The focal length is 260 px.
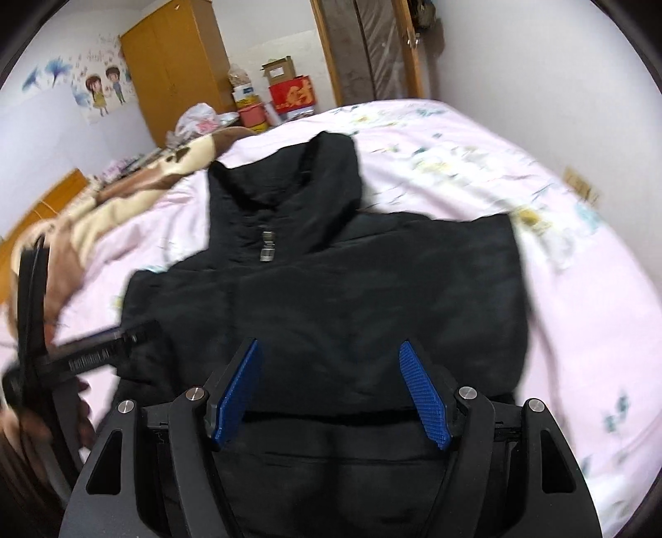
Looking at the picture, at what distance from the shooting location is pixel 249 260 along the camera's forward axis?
13.38 inches

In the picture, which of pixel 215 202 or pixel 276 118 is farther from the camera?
pixel 276 118

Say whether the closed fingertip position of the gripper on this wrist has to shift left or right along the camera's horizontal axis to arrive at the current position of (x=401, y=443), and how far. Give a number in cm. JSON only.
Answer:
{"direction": "right", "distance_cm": 5.3}

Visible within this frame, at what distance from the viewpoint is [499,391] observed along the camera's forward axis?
0.15m

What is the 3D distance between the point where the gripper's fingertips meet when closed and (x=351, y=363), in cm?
6.4

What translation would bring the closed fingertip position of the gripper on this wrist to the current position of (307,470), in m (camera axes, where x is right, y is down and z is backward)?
(-0.016, 0.109, -0.023)

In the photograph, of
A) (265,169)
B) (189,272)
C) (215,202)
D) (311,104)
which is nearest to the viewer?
(189,272)

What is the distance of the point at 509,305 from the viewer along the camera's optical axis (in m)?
0.18

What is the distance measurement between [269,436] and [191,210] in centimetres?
57.2

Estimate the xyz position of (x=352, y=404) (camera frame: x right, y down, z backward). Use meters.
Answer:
(0.019, 0.093, -0.172)

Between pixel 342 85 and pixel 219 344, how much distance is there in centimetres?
293.5

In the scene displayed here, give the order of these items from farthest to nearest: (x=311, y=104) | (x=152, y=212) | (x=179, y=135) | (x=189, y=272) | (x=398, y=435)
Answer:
(x=311, y=104) → (x=179, y=135) → (x=152, y=212) → (x=189, y=272) → (x=398, y=435)

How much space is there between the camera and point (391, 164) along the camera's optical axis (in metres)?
0.46

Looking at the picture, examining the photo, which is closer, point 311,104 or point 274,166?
point 274,166

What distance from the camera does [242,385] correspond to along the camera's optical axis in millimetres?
87

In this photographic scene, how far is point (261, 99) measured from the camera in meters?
2.04

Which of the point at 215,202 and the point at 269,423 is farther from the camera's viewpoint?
the point at 215,202

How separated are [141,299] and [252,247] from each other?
0.18 meters

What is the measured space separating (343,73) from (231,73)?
3.851 feet

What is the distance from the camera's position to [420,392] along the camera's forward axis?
0.09m

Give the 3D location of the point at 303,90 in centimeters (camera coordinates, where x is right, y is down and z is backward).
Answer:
(-23.4, -182.1, -194.6)

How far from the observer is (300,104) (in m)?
2.05

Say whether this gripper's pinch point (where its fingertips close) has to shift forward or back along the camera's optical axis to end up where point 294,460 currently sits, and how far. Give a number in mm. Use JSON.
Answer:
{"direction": "forward", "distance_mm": 31}

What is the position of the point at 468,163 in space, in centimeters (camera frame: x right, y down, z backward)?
(25.2, -20.6, -36.7)

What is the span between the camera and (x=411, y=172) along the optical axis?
41.4 cm
